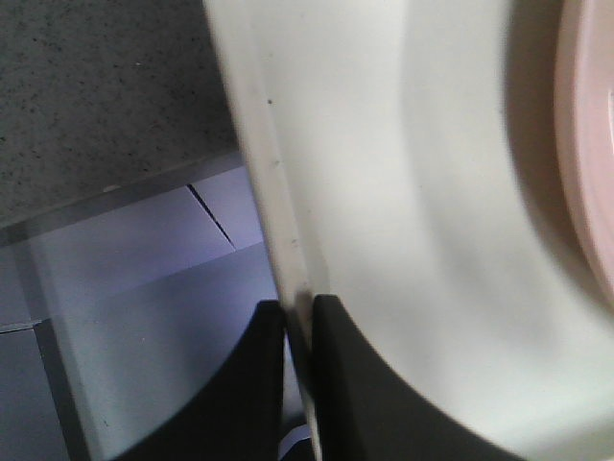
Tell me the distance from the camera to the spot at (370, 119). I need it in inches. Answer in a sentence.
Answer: From where the picture was taken, the spot at (370, 119) is about 5.1 in away.
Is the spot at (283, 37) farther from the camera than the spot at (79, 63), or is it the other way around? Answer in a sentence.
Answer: Between the spot at (283, 37) and the spot at (79, 63), the object deeper in the scene is the spot at (79, 63).
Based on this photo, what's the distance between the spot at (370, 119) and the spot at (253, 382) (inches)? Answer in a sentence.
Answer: The segment joining the spot at (370, 119) and the spot at (253, 382) has a length of 3.1 in.
